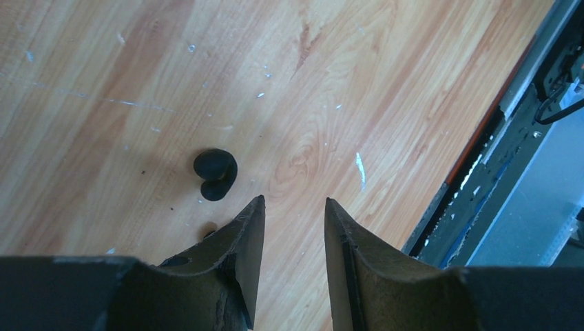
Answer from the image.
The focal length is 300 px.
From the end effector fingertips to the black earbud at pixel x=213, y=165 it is 0.04 meters.
